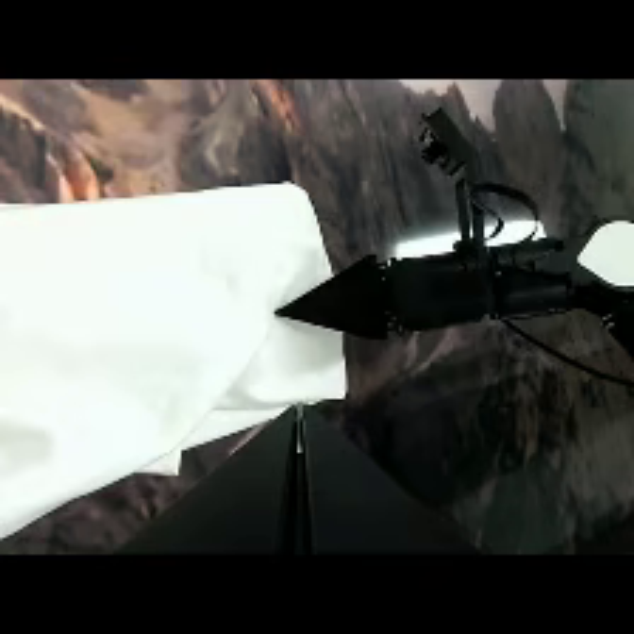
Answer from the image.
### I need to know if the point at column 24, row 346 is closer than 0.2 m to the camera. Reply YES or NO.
NO.

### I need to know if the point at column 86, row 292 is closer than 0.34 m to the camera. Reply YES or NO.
NO.

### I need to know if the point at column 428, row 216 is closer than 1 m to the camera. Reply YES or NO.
YES.

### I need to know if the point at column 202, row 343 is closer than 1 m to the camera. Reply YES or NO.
YES.

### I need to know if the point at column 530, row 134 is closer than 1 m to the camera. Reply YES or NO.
YES.

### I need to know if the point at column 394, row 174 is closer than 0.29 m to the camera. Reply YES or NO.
NO.

